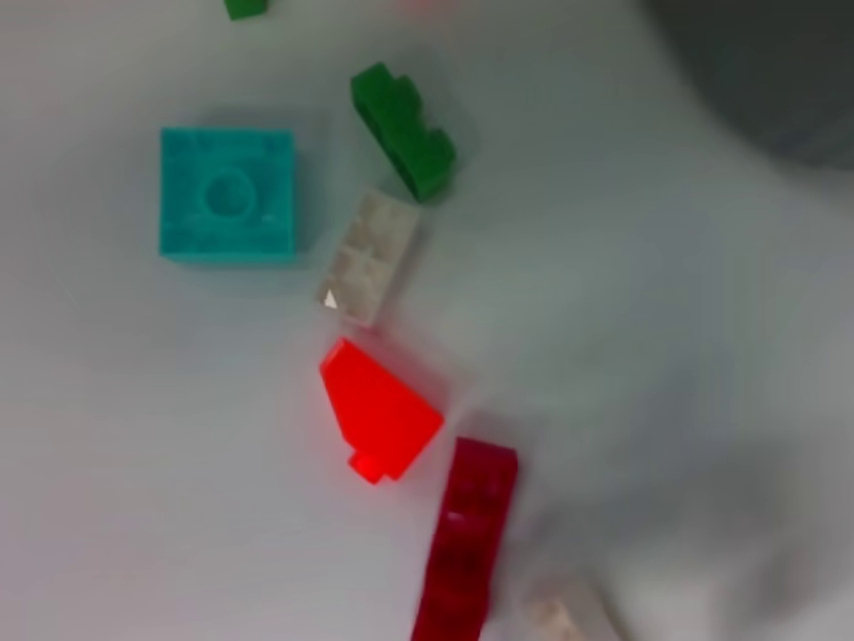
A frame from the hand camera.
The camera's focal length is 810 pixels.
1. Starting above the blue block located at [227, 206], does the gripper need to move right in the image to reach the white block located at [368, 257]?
yes
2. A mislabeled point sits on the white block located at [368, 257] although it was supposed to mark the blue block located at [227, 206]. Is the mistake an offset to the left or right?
right
